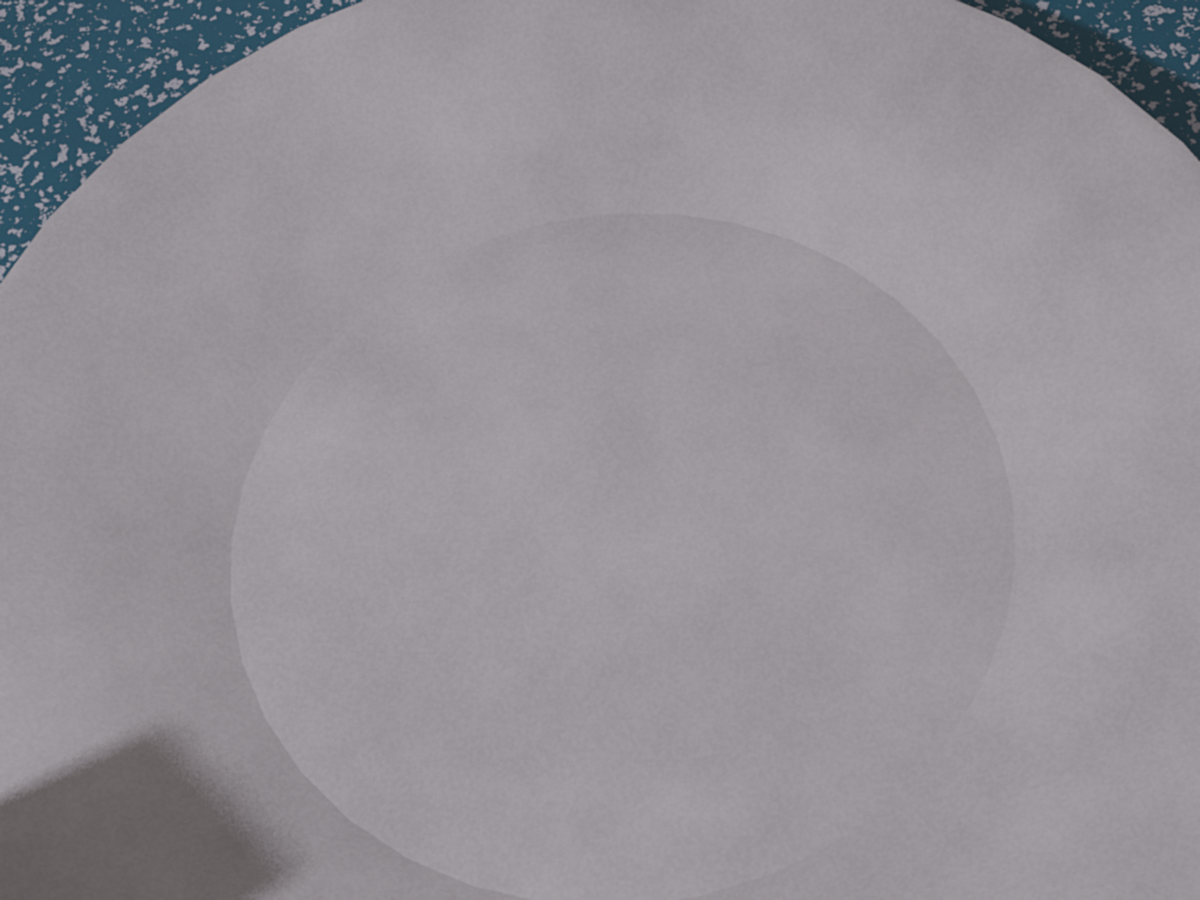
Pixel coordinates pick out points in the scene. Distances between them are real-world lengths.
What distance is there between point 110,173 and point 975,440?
0.514 feet

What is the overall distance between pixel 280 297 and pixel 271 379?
0.02 meters

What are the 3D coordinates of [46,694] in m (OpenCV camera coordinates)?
(-0.085, 0.037, 0.289)

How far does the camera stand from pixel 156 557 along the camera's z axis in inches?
12.16

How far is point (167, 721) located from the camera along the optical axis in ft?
0.96

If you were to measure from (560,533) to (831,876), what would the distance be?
0.07 metres

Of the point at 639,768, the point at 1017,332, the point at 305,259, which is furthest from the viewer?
the point at 305,259

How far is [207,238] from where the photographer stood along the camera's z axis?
1.097ft

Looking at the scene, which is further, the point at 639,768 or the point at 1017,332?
the point at 1017,332

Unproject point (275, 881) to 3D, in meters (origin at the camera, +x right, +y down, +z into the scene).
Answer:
(-0.047, 0.063, 0.277)

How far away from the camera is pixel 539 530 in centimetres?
30.9

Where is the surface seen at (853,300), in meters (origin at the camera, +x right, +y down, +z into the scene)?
(0.044, -0.026, 0.327)

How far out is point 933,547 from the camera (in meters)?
0.30

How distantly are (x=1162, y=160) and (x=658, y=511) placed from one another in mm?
102

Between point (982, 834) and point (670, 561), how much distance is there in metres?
0.07

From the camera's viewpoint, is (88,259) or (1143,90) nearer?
(88,259)

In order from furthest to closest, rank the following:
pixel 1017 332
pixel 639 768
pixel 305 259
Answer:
pixel 305 259
pixel 1017 332
pixel 639 768

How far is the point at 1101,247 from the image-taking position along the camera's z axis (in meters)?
0.31

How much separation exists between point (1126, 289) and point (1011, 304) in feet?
0.06

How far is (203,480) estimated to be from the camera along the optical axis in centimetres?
31.8

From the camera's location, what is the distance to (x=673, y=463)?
0.31 meters

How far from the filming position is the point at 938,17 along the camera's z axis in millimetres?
335
